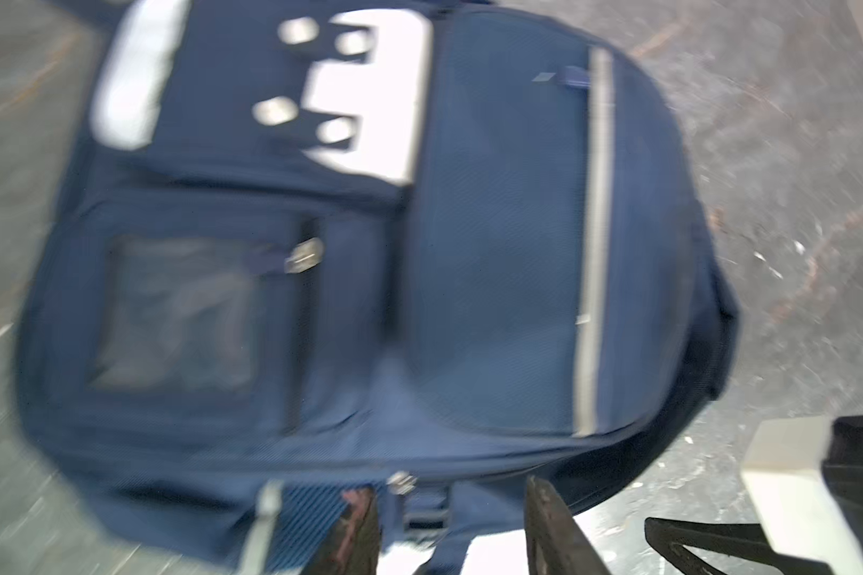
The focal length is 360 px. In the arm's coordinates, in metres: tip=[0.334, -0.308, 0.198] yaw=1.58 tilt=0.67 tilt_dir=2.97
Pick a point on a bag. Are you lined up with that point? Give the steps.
Bag: at (377, 274)
Where the gripper would land if lowered vertically: (422, 446)
Offset right in the image ≈ -0.025 m
Offset up in the image ≈ 0.087 m
Image right, in the arm's axes = (cos(yaw), sin(yaw)) = (cos(1.58), sin(1.58)) = (-0.009, 1.000)
Image up, in the arm's axes = (-sin(yaw), cos(yaw)) = (-1.000, -0.009)
Move = offset right * image right + offset up * image up = -0.025 * (-0.009, 1.000) + 0.087 * (-1.000, -0.009) = (-0.087, -0.026) m
Target = tip + move = (0.334, -0.308) + (-0.087, -0.026) = (0.247, -0.334) m
Length of the move = sqrt((-0.087)^2 + (-0.026)^2) = 0.091 m
Lined up (within 0.02 m)? 0.091 >= 0.02, so no
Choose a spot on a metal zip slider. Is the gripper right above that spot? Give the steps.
Metal zip slider: at (306, 254)
Where the gripper would land if lowered vertically: (422, 446)
Offset right in the image ≈ -0.065 m
Offset up in the image ≈ 0.098 m
Image right, in the arm's axes = (cos(yaw), sin(yaw)) = (cos(1.58), sin(1.58)) = (-0.009, 1.000)
Image up, in the arm's axes = (-sin(yaw), cos(yaw)) = (-1.000, -0.009)
Move = offset right * image right + offset up * image up = -0.065 * (-0.009, 1.000) + 0.098 * (-1.000, -0.009) = (-0.097, -0.066) m
Target = tip + move = (0.334, -0.308) + (-0.097, -0.066) = (0.237, -0.374) m
Length of the move = sqrt((-0.097)^2 + (-0.066)^2) = 0.117 m
Lined up (within 0.02 m)? 0.117 >= 0.02, so no
